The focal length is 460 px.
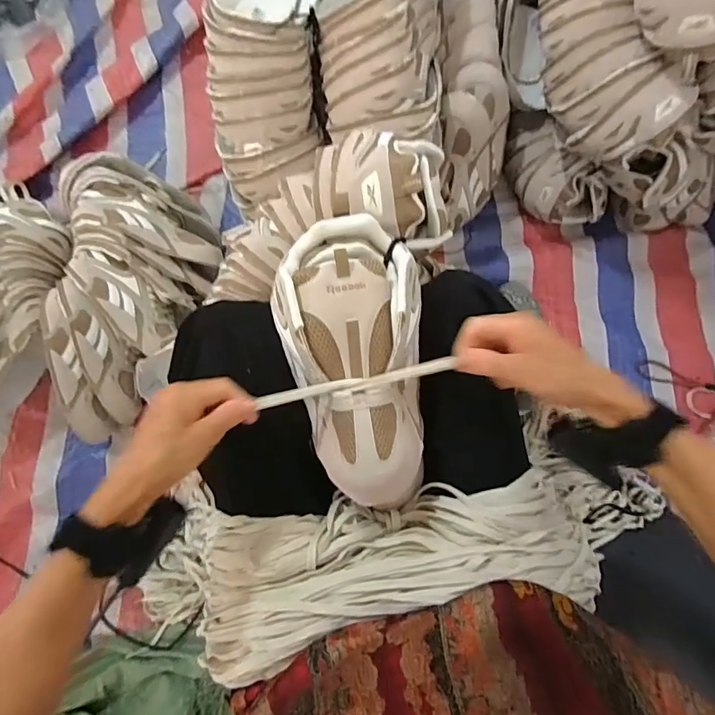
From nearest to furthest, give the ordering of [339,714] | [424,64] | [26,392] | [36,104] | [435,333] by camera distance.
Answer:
[339,714]
[435,333]
[424,64]
[26,392]
[36,104]

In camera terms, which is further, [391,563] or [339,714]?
[391,563]

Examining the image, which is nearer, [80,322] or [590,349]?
[80,322]

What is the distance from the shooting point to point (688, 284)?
2.774 feet

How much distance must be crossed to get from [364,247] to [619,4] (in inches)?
21.54

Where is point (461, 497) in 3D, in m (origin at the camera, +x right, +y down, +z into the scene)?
(0.096, 0.130, 0.432)

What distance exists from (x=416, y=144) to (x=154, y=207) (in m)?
0.476

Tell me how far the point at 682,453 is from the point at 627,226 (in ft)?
2.185

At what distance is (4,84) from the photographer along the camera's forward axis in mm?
982

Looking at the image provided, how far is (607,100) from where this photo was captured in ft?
2.073

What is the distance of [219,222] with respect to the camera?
2.958 ft

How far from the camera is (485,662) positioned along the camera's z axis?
29.5cm

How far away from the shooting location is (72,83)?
954mm

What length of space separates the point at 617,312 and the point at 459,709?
75.0cm

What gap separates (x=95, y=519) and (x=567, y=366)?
354 millimetres

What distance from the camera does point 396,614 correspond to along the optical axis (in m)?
0.377

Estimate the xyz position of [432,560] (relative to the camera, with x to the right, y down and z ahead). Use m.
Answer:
(0.066, 0.177, 0.405)

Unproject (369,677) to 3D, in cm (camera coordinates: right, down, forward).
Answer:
(0.7, 19.6, 28.4)

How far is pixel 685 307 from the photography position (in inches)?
33.34

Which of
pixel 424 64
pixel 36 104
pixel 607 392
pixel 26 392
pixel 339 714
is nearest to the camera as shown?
pixel 339 714

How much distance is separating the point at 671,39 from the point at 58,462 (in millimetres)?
1047

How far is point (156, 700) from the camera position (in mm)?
645
